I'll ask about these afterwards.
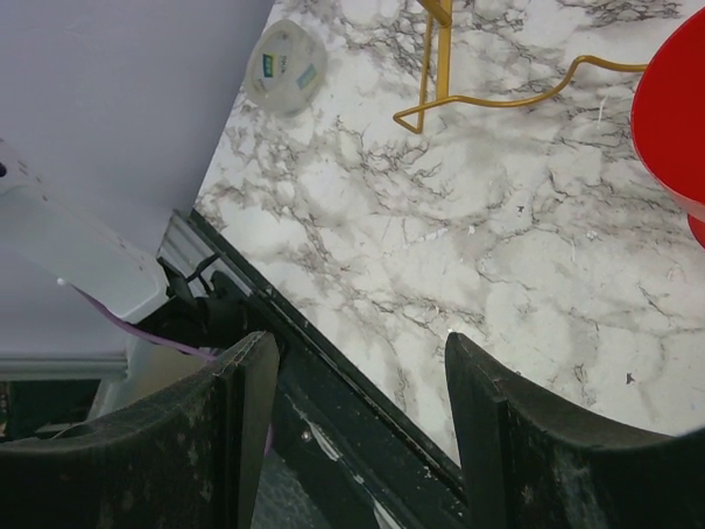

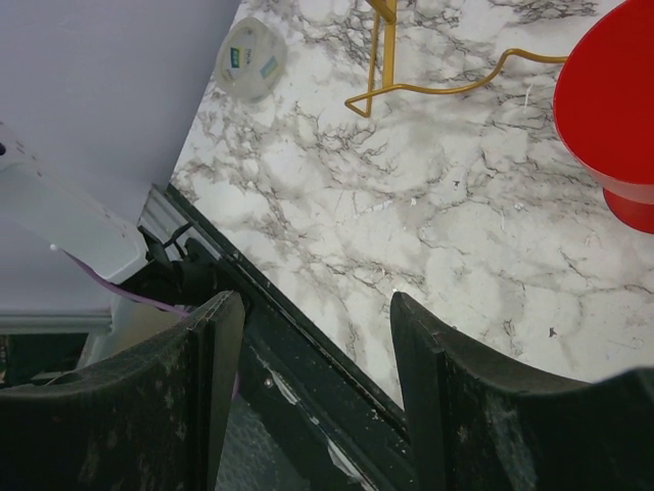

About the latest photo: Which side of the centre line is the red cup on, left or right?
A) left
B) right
B
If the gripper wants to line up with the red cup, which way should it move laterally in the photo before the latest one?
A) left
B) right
B
